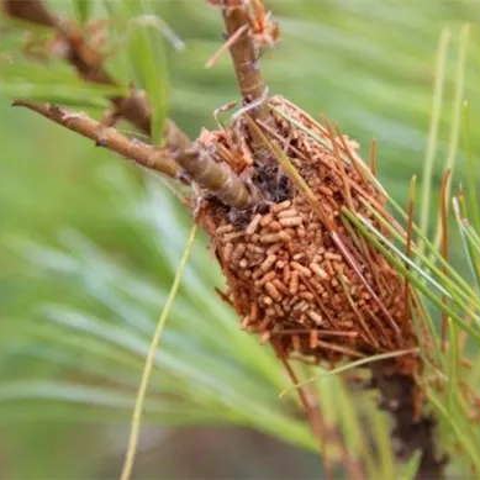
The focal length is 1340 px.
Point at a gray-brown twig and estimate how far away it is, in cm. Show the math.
Position in the image: (152, 154)
Edges: (19, 100), (253, 196)
Size in pixels = √((253 − 19)² + (196 − 100)²) = 253 px
Real size ≈ 5.0 cm
Distance from the camera = focal length × real size ÷ size in pixels = 1340 × 5.0 ÷ 253 = 26.5 cm
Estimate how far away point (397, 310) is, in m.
0.30
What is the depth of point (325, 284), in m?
0.28
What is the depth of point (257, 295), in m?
0.28
